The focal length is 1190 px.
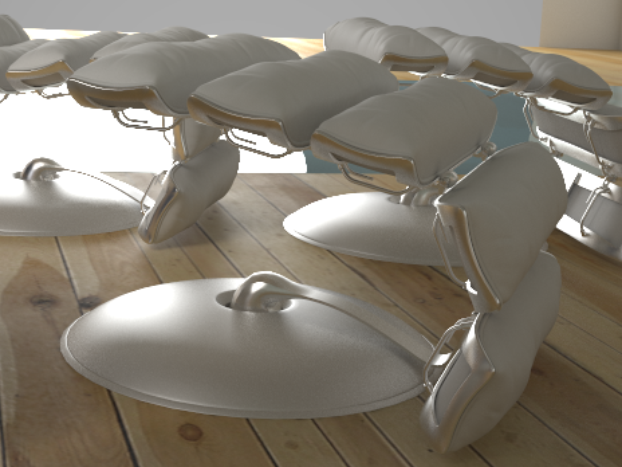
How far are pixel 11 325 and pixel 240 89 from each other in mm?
594

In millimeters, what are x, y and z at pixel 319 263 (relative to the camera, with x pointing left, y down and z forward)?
(-15, 54, 2226)

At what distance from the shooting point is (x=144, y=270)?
6.88 feet

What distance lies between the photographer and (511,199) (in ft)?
4.64

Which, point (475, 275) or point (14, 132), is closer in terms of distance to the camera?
point (475, 275)

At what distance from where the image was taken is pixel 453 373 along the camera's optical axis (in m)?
1.42

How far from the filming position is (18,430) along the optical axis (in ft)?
4.57

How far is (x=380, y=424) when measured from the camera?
1493 millimetres

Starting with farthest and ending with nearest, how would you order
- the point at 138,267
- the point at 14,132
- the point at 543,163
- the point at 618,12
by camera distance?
the point at 618,12, the point at 14,132, the point at 138,267, the point at 543,163

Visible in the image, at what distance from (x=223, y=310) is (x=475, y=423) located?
44cm

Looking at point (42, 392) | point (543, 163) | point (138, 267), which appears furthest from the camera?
point (138, 267)

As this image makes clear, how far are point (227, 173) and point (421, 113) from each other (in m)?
1.16

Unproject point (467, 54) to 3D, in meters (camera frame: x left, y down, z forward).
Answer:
(-0.29, -0.33, 2.22)

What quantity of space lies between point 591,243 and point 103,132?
5.64 ft

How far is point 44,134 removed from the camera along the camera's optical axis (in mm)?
3468

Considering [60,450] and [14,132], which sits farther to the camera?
[14,132]

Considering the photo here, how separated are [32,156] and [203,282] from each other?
1417 mm

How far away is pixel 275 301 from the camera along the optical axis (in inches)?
66.8

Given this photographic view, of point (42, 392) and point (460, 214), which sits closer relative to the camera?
point (460, 214)

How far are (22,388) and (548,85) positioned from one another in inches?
46.2

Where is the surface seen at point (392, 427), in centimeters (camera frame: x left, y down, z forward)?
(-10, 23, 149)

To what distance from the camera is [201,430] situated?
4.71 ft

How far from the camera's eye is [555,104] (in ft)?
8.33
